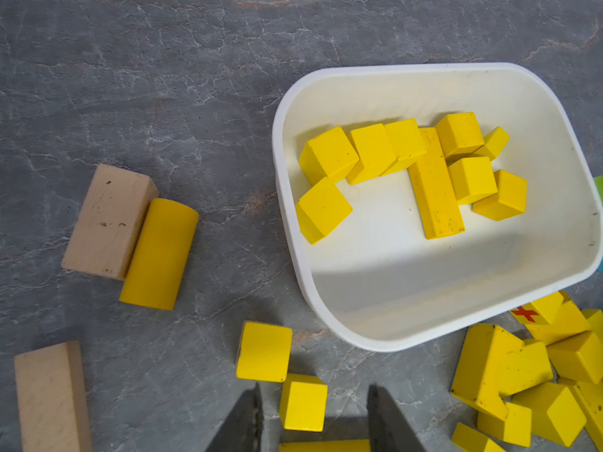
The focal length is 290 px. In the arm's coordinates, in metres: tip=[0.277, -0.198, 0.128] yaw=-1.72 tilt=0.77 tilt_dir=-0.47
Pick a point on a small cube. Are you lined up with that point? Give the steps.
Small cube: pixel (302, 403)
Where the gripper would land if it went straight down: (268, 368)
Error right in the picture ≈ 0.023 m
Error up in the picture ≈ -0.021 m
Picture right, in the arm's axes = (cos(yaw), sin(yaw)) = (cos(-1.72), sin(-1.72)) = (-0.149, -0.989)
Picture up, in the arm's axes = (-sin(yaw), cos(yaw)) = (0.989, -0.149)
Move = error right * picture right + error up * picture up = 0.023 * (-0.149, -0.989) + (-0.021) * (0.989, -0.149) = (-0.024, -0.020) m
Target = tip + move = (0.277, -0.198) + (-0.024, -0.020) = (0.253, -0.218) m
Distance to move = sqrt((-0.024)^2 + (-0.020)^2) = 0.031 m
Lined up (within 0.02 m)? 0.031 >= 0.02, so no
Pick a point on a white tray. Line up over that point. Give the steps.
White tray: pixel (429, 67)
Where the gripper would land if it went straight down: (268, 368)
Error right in the picture ≈ 0.101 m
Error up in the picture ≈ 0.185 m
Picture right, in the arm's axes = (cos(yaw), sin(yaw)) = (cos(-1.72), sin(-1.72)) = (-0.149, -0.989)
Picture up, in the arm's axes = (-sin(yaw), cos(yaw)) = (0.989, -0.149)
Move = error right * picture right + error up * picture up = 0.101 * (-0.149, -0.989) + 0.185 * (0.989, -0.149) = (0.168, -0.127) m
Target = tip + move = (0.277, -0.198) + (0.168, -0.127) = (0.445, -0.325) m
Distance to move = sqrt(0.168^2 + (-0.127)^2) = 0.211 m
Lined up already (within 0.02 m)? 0.211 >= 0.02, so no
